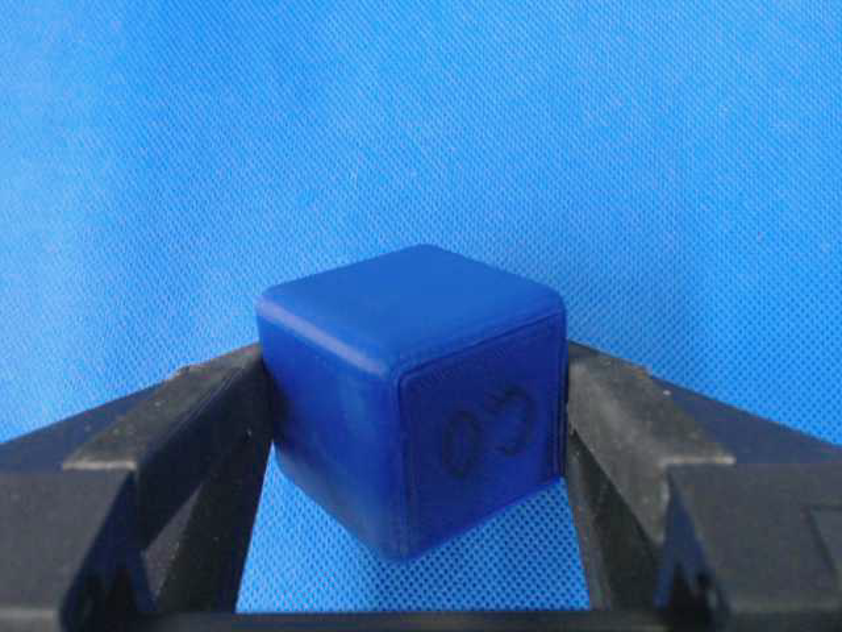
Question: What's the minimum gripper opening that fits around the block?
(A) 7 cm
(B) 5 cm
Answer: B

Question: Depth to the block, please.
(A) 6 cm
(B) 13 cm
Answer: B

